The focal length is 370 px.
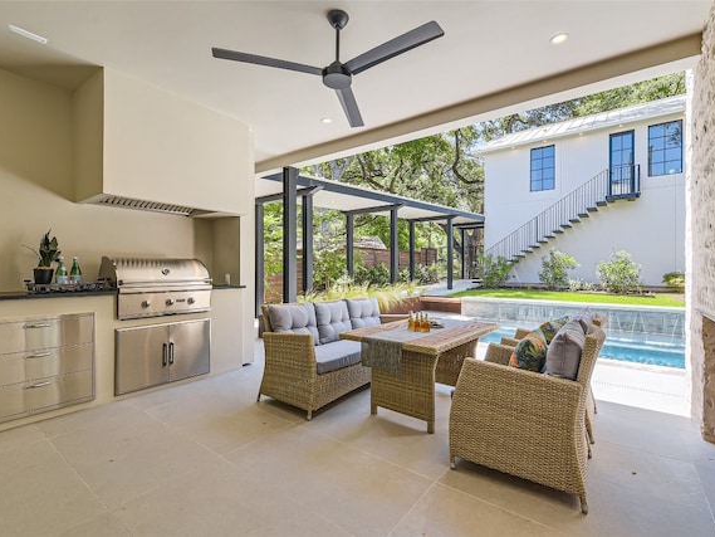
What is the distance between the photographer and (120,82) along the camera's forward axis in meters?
3.54

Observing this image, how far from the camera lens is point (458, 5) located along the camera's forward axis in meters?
2.62

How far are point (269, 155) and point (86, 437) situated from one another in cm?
451

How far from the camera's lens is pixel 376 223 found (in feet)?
46.3

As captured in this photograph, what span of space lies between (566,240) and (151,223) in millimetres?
10703

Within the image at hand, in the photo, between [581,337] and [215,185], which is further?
[215,185]

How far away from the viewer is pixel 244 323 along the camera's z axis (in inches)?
193

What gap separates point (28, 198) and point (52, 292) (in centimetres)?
108

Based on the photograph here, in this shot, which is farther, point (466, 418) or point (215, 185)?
point (215, 185)

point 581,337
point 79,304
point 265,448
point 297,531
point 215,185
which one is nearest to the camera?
point 297,531

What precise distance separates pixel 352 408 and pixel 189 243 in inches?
123

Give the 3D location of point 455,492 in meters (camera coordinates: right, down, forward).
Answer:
(0.58, 1.32, 2.18)

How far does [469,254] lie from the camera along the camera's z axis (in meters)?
17.4

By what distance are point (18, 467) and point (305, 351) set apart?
2063 millimetres

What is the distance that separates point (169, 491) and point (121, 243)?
3.09 m

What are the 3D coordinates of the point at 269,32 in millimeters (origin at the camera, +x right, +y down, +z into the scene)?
(-695, -1865, 2935)

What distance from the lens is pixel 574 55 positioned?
3.22 meters

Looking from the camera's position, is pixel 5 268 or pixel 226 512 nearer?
pixel 226 512

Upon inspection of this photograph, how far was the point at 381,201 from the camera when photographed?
28.1 feet

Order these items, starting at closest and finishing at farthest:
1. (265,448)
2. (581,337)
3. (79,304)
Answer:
(581,337)
(265,448)
(79,304)

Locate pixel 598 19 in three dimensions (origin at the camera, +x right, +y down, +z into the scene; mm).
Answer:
(1779, -1835, 2737)

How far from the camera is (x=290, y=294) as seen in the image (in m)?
5.85

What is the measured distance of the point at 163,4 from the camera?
8.63ft
